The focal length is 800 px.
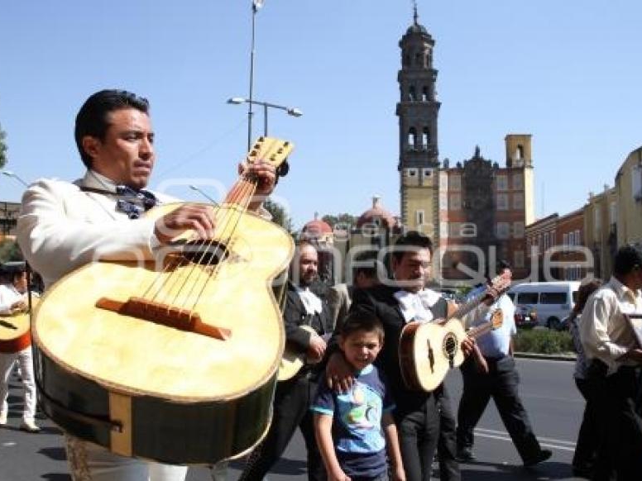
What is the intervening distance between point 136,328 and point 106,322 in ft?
0.24

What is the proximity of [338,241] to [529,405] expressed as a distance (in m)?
5.03

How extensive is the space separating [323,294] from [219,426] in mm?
4779

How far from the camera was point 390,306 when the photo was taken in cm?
504

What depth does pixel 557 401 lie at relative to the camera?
1181 cm

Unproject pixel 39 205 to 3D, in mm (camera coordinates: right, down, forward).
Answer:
(-808, -101, 2298)

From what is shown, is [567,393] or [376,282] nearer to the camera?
[376,282]

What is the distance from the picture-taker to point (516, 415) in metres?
7.69

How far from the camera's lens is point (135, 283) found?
6.94ft

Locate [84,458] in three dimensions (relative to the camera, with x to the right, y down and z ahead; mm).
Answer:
(-621, 573, 2105)

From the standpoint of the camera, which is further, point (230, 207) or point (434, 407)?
point (434, 407)

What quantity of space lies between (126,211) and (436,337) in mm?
3045

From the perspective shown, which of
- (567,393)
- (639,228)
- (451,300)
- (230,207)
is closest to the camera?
(230,207)

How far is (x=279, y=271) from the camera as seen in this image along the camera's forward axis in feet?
7.49

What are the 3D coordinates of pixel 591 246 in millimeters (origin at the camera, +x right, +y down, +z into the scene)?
(19260, 443, 56913)

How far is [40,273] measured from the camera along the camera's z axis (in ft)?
7.48

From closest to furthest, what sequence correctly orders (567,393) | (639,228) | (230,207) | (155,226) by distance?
1. (155,226)
2. (230,207)
3. (567,393)
4. (639,228)

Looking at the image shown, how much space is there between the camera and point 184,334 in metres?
1.90

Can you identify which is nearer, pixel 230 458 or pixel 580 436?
pixel 230 458

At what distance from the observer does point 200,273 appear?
7.32ft

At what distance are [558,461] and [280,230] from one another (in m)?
6.10

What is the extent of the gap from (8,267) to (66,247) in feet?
30.4

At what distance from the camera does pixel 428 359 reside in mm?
4961
